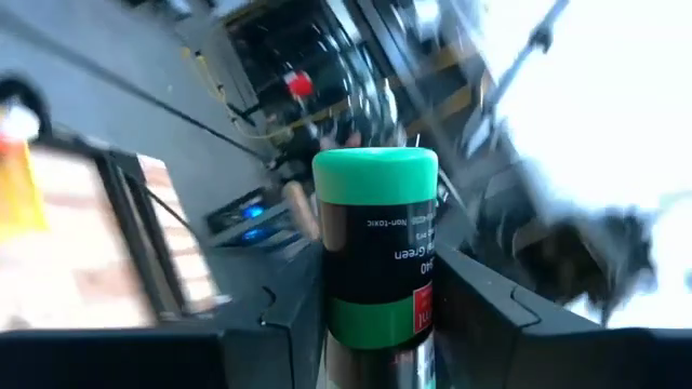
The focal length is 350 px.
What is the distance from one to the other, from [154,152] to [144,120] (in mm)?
282

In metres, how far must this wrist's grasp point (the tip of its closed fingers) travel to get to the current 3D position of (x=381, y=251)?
0.025

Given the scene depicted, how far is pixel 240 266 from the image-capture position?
2357mm

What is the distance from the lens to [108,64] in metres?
2.391

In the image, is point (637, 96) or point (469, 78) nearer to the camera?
point (637, 96)

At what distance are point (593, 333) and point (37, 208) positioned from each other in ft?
1.700

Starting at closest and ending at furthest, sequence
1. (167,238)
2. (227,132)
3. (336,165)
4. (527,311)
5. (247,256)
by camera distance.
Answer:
(527,311) → (336,165) → (167,238) → (247,256) → (227,132)

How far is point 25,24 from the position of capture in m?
1.847

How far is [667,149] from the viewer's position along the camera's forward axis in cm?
241.0

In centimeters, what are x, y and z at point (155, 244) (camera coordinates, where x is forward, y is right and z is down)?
(60.4, -33.5, 8.1)

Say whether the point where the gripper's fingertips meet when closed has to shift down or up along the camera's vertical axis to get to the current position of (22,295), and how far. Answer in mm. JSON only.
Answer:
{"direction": "down", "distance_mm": 89}

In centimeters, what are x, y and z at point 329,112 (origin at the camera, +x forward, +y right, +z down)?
(473.3, -25.6, -114.8)

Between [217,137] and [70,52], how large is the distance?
159.8 cm

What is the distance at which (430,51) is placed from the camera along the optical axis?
14.589ft

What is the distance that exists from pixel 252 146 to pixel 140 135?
7.293 ft

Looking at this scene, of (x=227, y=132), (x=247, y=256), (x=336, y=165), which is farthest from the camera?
(x=227, y=132)

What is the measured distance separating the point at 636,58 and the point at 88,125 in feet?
11.047

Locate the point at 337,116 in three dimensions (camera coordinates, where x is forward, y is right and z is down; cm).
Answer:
(469.1, -13.8, -109.4)

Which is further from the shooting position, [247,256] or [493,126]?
[493,126]

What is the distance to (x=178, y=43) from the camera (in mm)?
3883

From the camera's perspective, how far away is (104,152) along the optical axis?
0.588 meters

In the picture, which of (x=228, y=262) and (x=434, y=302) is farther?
(x=228, y=262)

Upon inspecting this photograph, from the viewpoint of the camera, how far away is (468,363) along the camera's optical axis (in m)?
0.075

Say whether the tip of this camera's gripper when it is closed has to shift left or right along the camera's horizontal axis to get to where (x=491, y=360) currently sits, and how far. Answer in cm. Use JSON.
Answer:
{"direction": "right", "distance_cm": 1.7}

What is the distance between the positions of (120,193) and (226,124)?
144.85 inches

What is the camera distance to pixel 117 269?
52.1 centimetres

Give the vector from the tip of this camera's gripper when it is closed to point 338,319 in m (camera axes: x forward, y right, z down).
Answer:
(-0.018, -0.013, 0.013)
